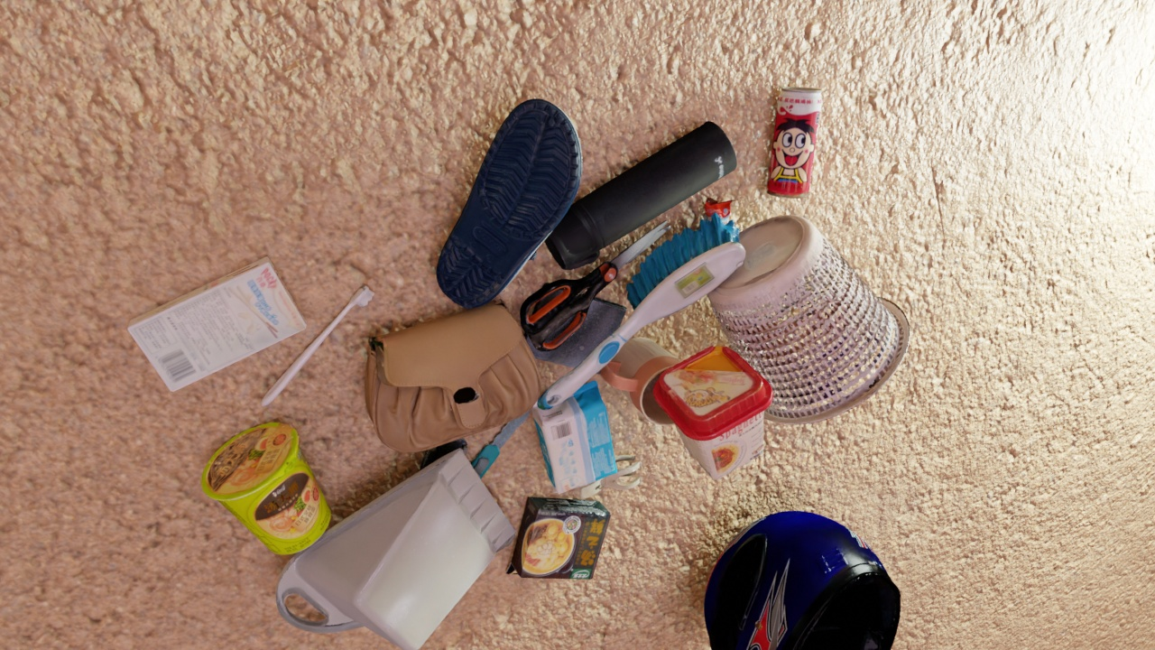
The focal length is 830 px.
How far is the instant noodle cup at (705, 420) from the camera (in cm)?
98.9
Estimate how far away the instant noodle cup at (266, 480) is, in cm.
93.8
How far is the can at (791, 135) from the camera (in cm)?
104.5
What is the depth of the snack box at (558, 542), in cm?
114.4
